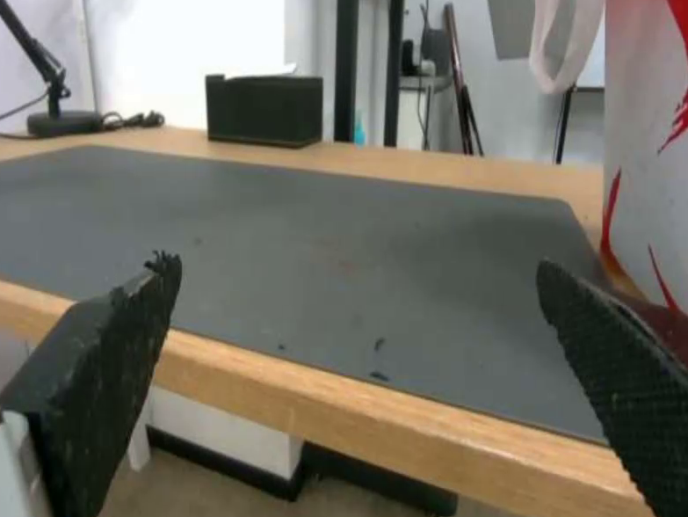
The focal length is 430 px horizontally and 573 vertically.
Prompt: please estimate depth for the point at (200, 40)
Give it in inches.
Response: Around 37.7 inches.

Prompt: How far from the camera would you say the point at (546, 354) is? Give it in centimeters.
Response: Estimated at 26.4 centimeters.

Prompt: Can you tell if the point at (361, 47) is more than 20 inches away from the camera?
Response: Yes.

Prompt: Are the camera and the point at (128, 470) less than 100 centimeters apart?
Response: No.

